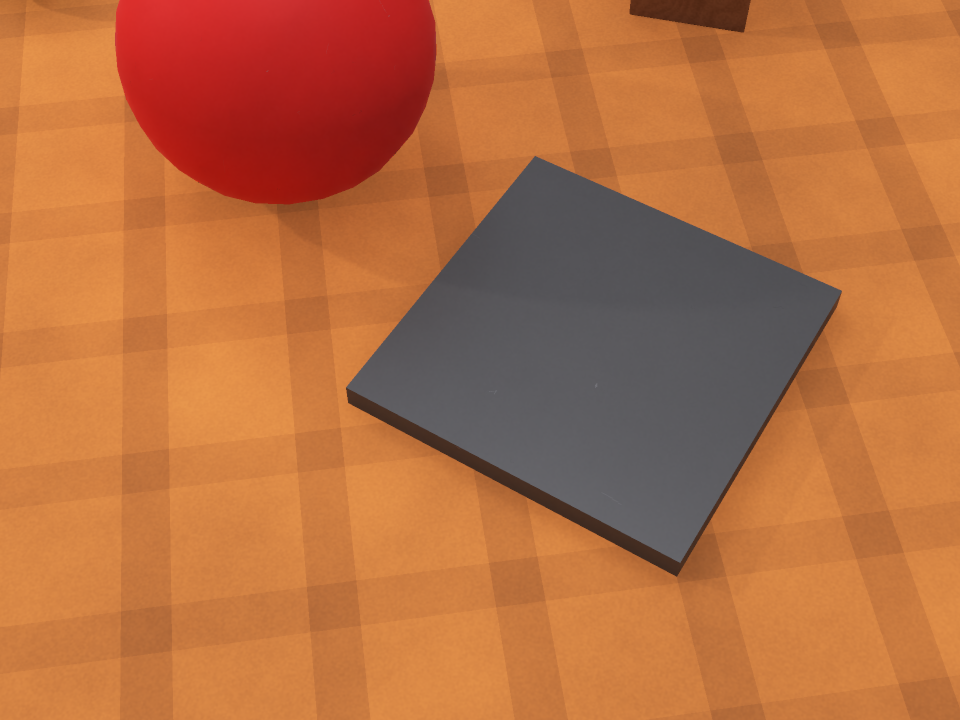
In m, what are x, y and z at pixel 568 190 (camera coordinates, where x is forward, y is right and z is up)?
(0.342, 0.022, 0.042)

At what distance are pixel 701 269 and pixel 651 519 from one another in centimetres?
6.9

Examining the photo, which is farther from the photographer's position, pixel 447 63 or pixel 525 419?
pixel 447 63

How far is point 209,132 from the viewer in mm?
305

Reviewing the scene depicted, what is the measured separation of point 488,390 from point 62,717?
11.0 centimetres

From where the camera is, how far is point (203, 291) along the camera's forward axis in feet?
1.09

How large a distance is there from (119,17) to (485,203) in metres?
0.10

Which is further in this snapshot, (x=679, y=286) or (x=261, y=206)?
(x=261, y=206)

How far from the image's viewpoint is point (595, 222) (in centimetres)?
33.6

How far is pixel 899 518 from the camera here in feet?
0.97

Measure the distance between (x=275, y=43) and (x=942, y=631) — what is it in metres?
0.18

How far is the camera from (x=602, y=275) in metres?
0.33

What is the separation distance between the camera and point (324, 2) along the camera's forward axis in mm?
297

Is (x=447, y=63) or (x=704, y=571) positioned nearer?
(x=704, y=571)

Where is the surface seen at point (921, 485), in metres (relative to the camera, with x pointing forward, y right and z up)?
(0.300, 0.095, -0.027)

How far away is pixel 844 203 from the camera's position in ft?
1.14

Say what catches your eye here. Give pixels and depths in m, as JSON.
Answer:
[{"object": "tile", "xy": [599, 359], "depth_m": 0.312}]

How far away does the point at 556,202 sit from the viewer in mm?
340
